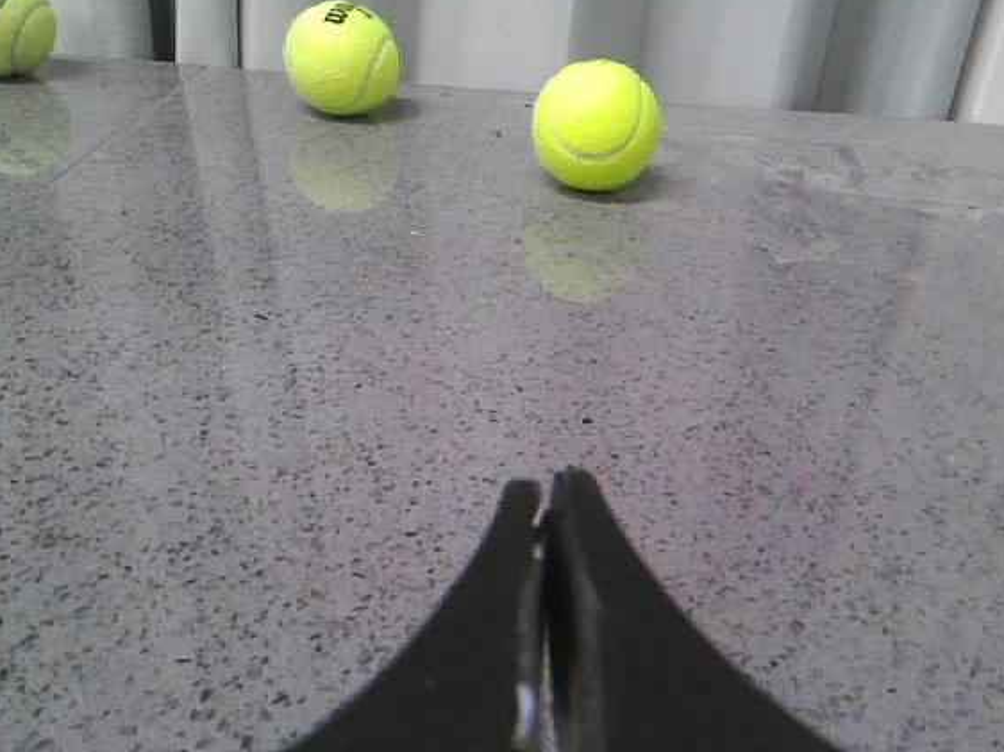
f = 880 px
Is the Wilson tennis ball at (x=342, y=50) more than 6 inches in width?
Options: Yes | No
No
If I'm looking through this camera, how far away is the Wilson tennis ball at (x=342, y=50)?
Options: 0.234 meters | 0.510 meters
0.510 meters
